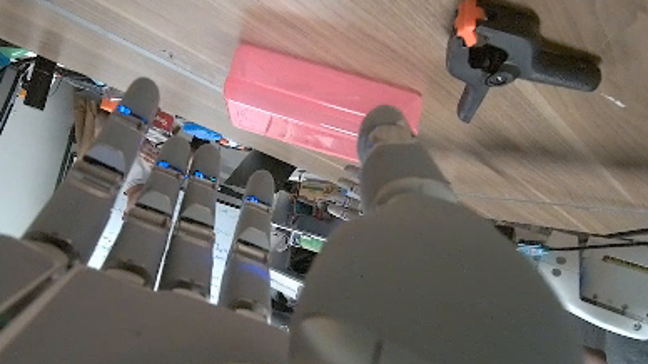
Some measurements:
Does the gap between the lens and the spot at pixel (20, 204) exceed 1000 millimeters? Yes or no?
yes
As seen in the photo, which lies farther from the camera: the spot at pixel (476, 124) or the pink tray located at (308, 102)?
the spot at pixel (476, 124)
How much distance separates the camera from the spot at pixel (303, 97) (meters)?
0.380 meters
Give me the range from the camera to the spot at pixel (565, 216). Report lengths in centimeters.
75.5 centimeters
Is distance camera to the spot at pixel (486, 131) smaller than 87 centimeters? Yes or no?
yes
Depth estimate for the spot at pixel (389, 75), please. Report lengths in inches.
15.2 inches
